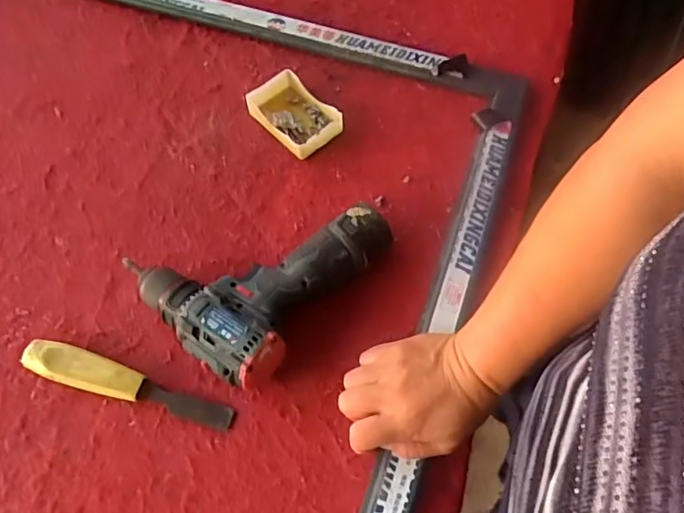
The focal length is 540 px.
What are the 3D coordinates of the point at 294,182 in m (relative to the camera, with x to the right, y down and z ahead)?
(-0.051, -0.080, 0.581)

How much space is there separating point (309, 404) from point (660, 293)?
0.340 metres

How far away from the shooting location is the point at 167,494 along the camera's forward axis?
0.437 metres

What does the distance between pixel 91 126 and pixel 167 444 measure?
38.7 cm

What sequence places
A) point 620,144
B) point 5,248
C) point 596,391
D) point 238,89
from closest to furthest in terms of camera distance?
point 596,391
point 620,144
point 5,248
point 238,89

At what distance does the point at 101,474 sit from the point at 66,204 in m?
0.286

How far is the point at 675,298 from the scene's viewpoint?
17.2cm

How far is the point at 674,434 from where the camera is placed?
15.6cm

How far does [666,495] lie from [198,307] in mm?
371

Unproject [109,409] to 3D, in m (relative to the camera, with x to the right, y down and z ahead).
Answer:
(-0.204, 0.134, 0.472)

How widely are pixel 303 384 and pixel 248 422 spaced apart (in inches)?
2.21

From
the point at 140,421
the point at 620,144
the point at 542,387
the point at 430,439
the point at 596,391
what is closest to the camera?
the point at 596,391

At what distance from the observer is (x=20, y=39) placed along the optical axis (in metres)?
0.713

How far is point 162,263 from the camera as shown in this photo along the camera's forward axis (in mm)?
532

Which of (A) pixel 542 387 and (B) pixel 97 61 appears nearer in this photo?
(A) pixel 542 387

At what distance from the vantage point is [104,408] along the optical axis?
473 mm

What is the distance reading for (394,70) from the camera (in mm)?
648

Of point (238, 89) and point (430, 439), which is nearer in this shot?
point (430, 439)

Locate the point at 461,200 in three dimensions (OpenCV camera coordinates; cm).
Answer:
(12.4, -5.9, 55.5)

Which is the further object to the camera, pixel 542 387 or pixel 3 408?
pixel 3 408

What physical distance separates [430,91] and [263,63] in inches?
8.15

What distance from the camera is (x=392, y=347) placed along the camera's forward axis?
1.501ft

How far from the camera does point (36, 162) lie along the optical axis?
60.6 centimetres
